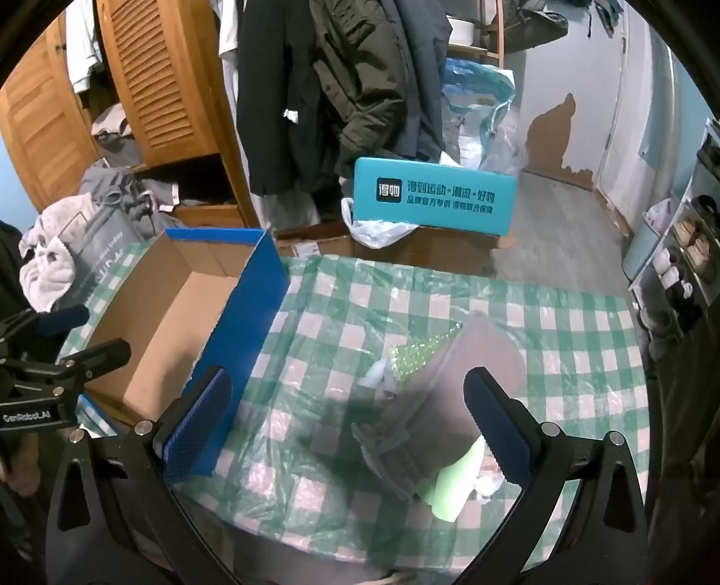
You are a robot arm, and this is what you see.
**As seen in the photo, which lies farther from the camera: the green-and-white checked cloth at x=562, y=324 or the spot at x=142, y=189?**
spot at x=142, y=189

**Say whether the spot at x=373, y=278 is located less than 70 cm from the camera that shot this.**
yes

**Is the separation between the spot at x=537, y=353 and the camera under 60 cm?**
yes

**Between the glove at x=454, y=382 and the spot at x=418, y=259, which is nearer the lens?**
glove at x=454, y=382

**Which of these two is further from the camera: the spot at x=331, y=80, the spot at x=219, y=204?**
spot at x=219, y=204

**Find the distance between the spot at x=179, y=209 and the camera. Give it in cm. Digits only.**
92.1

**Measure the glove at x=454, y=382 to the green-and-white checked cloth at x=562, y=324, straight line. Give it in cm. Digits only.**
24.9

